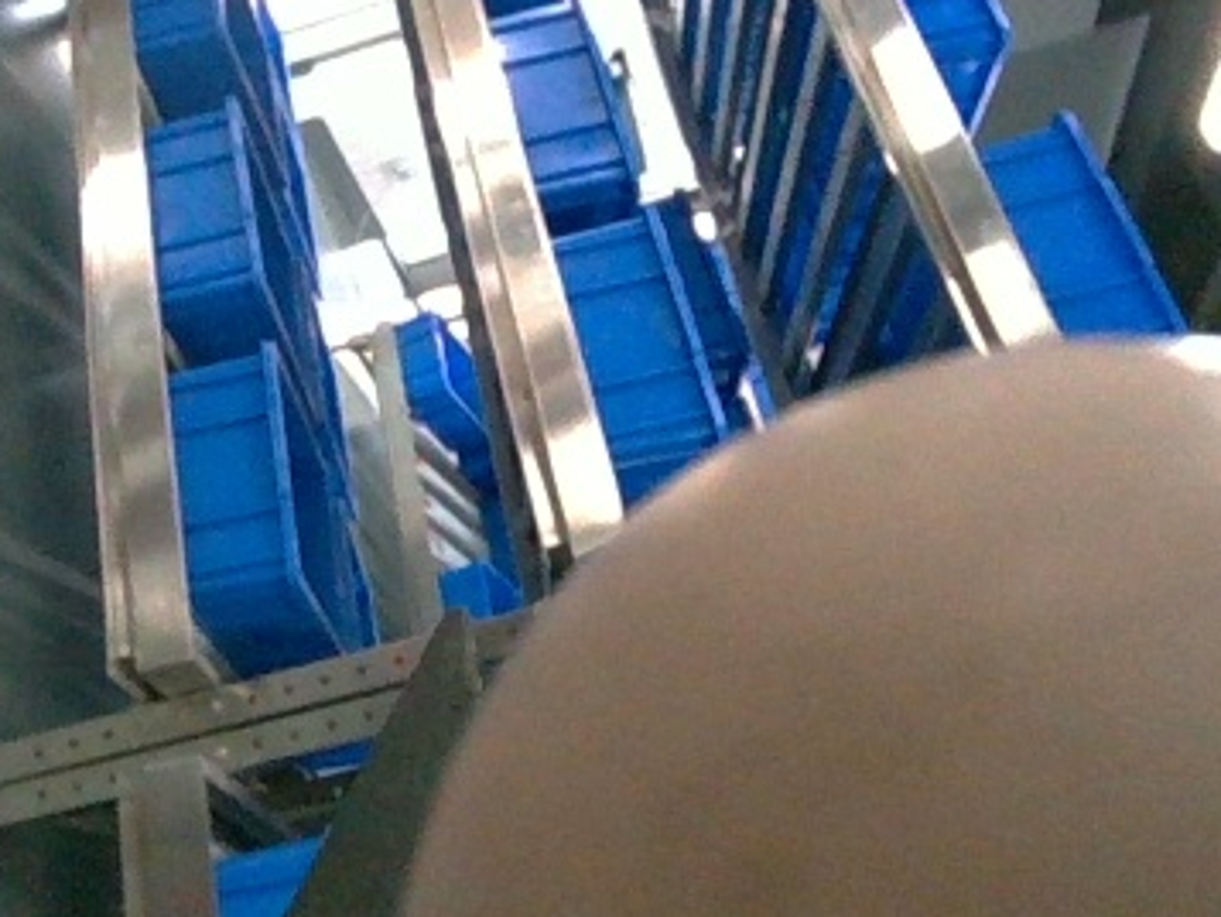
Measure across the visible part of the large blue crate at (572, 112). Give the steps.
Physical size: about 13.6 cm
Edges: (522, 127), (621, 99)
Size in pixels = sqrt((621 - 522)^2 + (127 - 99)^2) = 103 px
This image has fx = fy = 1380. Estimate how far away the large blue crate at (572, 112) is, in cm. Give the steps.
Depth = focal length * physical size / size in pixels = 1380 * 13.6 / 103 = 182.2 cm
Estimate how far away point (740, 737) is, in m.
0.069
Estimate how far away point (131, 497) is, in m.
1.710
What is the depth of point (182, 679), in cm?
165.9
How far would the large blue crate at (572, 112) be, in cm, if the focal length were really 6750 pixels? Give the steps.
Depth = focal length * physical size / size in pixels = 6750 * 13.6 / 103 = 891.3 cm
